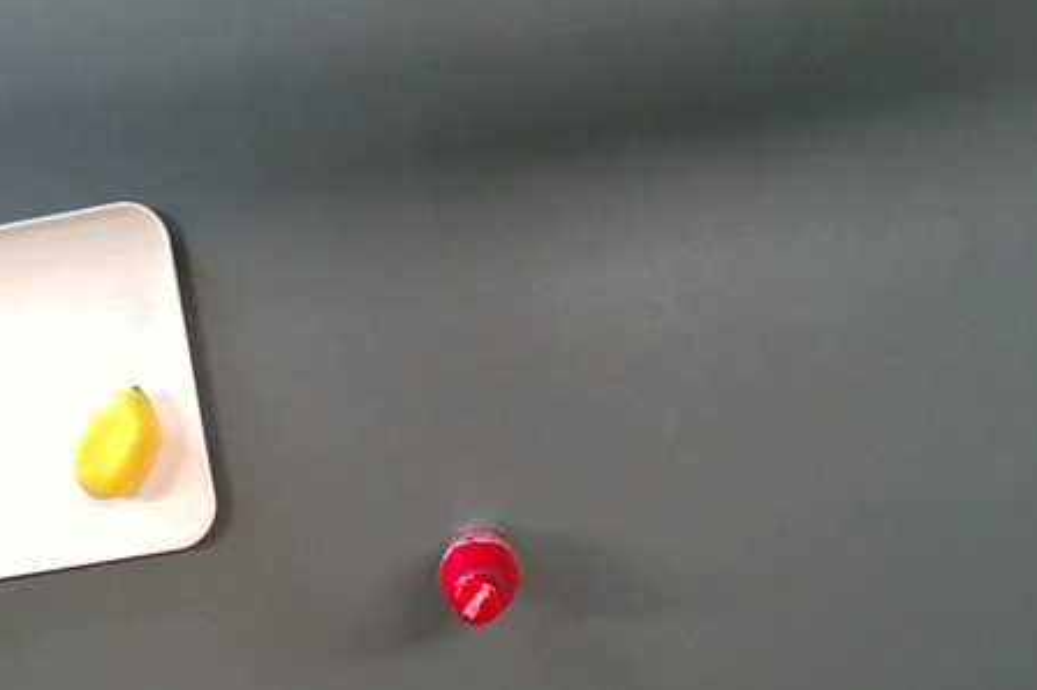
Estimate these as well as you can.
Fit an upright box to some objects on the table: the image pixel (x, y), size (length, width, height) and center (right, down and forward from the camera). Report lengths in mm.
red bottle: [480, 573]; [52, 51, 108]; [-26, 153, 606] mm

